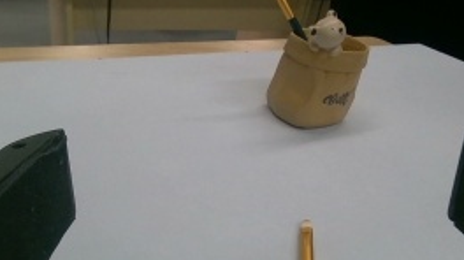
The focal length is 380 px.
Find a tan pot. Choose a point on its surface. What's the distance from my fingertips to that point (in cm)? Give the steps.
Where the fingertips would meet: pixel (255, 145), depth ~ 11.2 cm
Tan pot: pixel (315, 78), depth ~ 33.5 cm
Ahead = object depth - fingertip depth = 33.5 - 11.2 = 22.3 cm
Right of the fingertips ~ 7.3 cm
Down from the fingertips ~ -5.5 cm
Total distance = sqrt(ahead**2 + right**2 + down**2) = sqrt(22.3**2 + 7.3**2 + (-5.5)**2) = 24.1 cm
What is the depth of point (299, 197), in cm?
27.5
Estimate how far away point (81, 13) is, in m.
1.540
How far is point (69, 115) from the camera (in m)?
0.323
